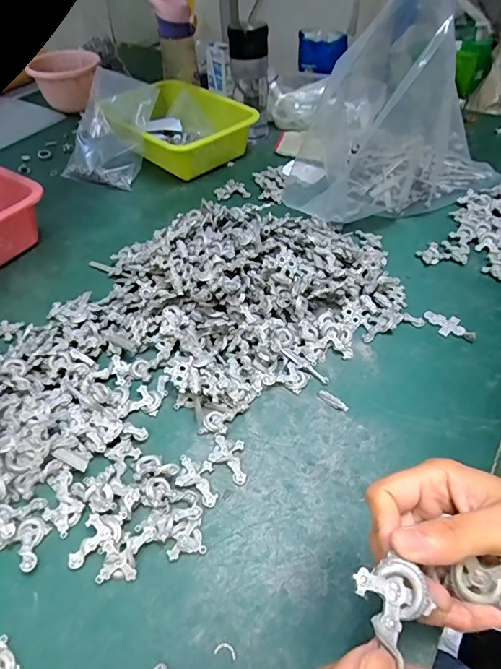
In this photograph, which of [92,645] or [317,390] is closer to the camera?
[92,645]

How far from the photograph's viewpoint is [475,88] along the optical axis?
66.23 inches

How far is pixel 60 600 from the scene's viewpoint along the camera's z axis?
325mm

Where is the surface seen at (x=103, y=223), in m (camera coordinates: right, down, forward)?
(-0.228, -0.172, 0.679)

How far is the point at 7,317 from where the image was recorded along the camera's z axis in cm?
53.3

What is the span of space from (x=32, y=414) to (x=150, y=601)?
19.8 cm

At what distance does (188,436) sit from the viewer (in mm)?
413

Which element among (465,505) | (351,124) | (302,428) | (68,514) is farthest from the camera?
(351,124)

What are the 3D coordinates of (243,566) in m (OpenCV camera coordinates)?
(-0.005, 0.178, 0.336)

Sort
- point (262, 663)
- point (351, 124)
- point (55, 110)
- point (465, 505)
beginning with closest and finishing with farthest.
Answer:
1. point (465, 505)
2. point (262, 663)
3. point (351, 124)
4. point (55, 110)

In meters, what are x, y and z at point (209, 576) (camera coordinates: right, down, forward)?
(-0.031, 0.183, 0.331)

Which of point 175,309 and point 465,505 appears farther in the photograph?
point 175,309

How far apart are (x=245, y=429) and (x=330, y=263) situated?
0.229 metres

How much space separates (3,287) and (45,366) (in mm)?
199

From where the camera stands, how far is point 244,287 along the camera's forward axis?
49.9cm

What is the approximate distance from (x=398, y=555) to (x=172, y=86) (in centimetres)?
94.1

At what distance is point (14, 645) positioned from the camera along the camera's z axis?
30.7 cm

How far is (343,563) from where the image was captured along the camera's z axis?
1.089ft

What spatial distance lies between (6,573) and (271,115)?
86.5cm

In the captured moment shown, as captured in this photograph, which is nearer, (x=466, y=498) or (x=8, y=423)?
(x=466, y=498)

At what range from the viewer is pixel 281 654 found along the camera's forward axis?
29.6cm

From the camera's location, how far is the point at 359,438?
0.404m
